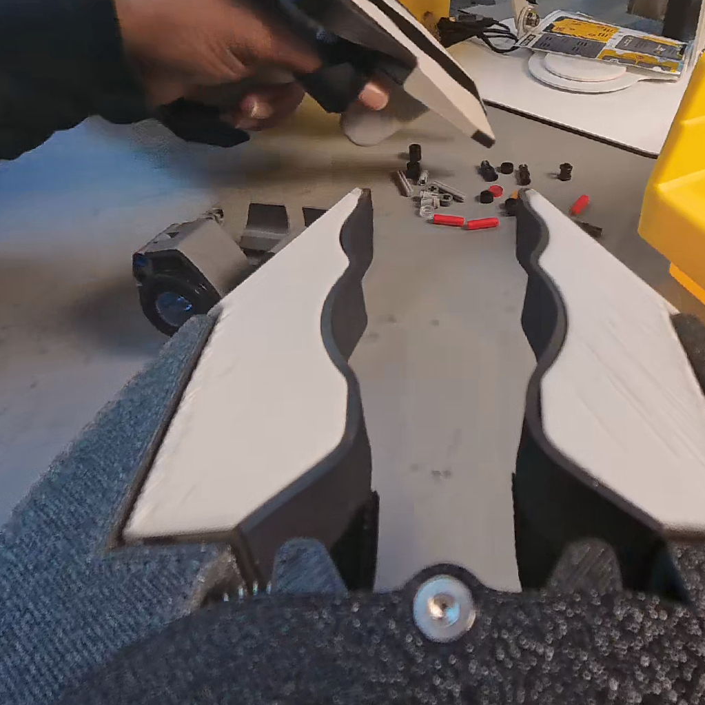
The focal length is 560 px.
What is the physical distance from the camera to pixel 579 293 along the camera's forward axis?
0.092 meters

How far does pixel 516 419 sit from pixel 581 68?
0.296 metres

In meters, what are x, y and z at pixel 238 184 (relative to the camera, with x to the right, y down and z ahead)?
(-0.064, -0.100, 0.327)

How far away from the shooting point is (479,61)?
39.5 centimetres

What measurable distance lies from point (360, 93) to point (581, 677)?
0.250 metres

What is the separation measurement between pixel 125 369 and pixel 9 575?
0.188 m

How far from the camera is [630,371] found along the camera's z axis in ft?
0.256

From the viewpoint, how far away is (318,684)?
5.4 centimetres

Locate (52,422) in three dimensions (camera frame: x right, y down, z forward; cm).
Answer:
(-10.7, 2.2, 23.7)

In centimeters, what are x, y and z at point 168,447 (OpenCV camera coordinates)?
(-2.2, 1.1, 7.9)

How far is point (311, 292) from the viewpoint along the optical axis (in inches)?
3.93

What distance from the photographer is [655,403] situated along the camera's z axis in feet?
0.240

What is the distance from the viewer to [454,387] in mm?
218

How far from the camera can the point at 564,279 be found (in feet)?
0.314

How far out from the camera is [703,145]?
0.618ft
